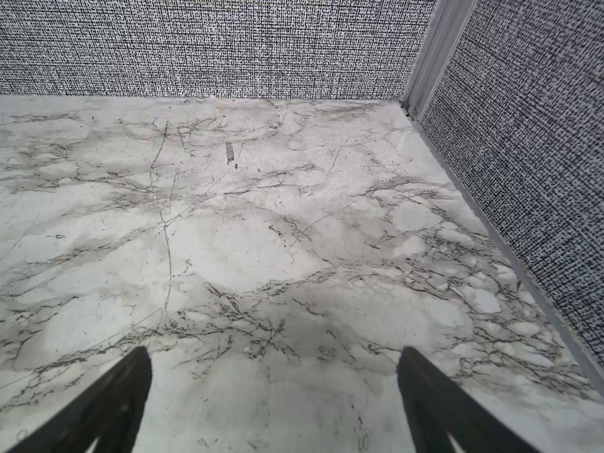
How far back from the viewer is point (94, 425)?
0.205ft

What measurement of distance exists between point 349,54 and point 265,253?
1.256ft

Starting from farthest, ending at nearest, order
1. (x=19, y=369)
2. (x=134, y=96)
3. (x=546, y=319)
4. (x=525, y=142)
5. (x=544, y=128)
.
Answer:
(x=134, y=96) > (x=525, y=142) > (x=544, y=128) > (x=546, y=319) > (x=19, y=369)

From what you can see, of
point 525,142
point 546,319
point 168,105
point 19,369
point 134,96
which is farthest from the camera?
point 134,96

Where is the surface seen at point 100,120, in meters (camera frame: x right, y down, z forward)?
(-0.305, -0.150, 0.346)

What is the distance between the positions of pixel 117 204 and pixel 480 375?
0.363 m

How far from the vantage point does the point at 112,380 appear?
7.1 centimetres

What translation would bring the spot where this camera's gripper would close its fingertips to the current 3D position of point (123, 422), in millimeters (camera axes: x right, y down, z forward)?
(-45, 11, -19)

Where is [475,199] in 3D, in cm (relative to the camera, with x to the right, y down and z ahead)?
(25.5, -3.9, 40.7)

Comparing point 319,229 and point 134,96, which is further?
point 134,96

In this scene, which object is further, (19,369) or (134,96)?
(134,96)

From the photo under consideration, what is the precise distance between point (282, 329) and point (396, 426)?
0.312ft

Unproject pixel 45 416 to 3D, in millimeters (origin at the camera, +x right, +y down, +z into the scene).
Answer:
(-167, 116, 151)

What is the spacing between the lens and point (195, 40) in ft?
1.295

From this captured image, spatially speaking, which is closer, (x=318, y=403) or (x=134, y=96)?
(x=318, y=403)

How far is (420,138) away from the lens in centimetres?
39.9

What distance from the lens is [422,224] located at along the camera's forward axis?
11.61 inches

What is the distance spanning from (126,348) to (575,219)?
43.5 cm

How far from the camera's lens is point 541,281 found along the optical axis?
323 mm

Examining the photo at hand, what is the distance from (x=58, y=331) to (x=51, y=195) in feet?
0.530

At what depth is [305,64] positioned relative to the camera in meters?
0.445

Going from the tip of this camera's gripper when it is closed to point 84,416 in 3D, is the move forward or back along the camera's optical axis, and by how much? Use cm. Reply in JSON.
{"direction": "back", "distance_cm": 3.5}

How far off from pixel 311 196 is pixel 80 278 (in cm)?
24.0

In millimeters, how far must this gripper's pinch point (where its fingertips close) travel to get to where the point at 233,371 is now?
110

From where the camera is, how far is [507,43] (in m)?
0.345

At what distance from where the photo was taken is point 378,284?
0.796 feet

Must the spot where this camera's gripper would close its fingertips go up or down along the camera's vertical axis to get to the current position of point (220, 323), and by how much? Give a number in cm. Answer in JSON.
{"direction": "down", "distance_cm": 2.6}
